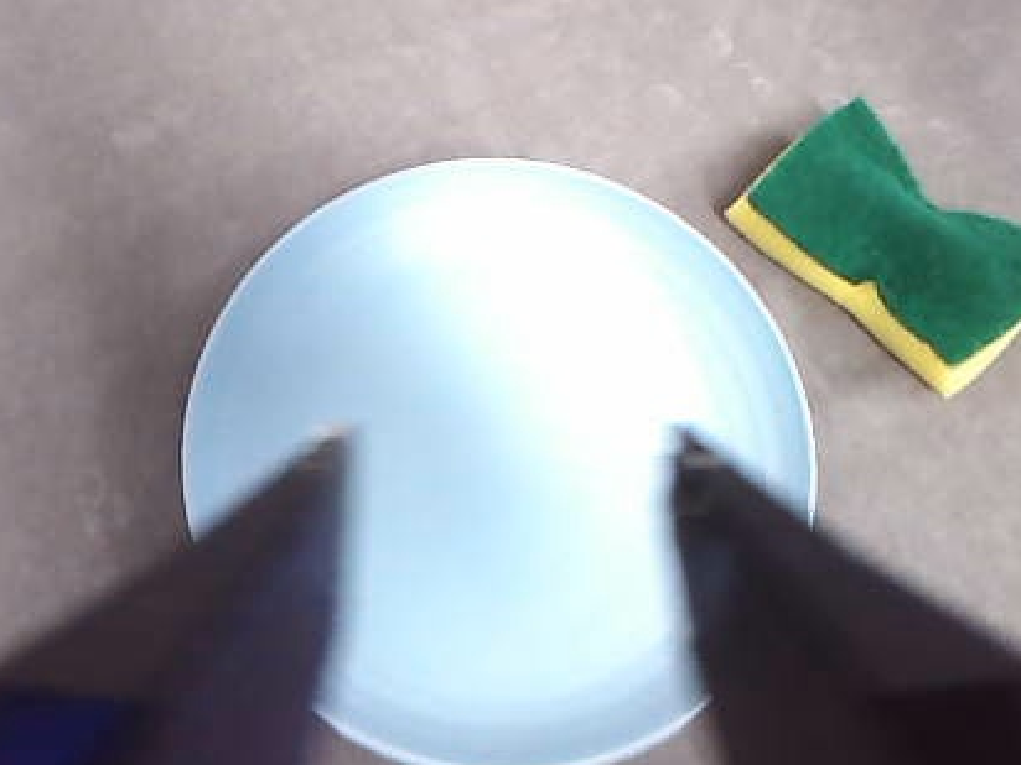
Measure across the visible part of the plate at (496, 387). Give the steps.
Real size ≈ 20.3 cm
Edges: (333, 728), (643, 197)
Apparent size = √((643 − 333)² + (728 − 197)²) = 615 px
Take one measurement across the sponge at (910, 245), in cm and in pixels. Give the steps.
Real size ≈ 10.3 cm
Edges: (787, 147), (1019, 333)
Apparent size = √((1019 − 787)² + (333 − 147)²) = 297 px
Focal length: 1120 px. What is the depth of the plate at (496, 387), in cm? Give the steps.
Distance = focal length × real size / apparent size = 1120 × 20.3 / 615 = 37.0 cm
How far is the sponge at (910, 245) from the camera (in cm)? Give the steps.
Distance = focal length × real size / apparent size = 1120 × 10.3 / 297 = 38.8 cm
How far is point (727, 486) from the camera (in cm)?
11.2
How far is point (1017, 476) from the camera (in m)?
0.402
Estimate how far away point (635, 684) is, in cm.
34.5
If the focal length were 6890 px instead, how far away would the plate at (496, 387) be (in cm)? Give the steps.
Distance = focal length × real size / apparent size = 6890 × 20.3 / 615 = 227.4 cm
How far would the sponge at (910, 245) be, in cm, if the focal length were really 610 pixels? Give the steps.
Distance = focal length × real size / apparent size = 610 × 10.3 / 297 = 21.2 cm
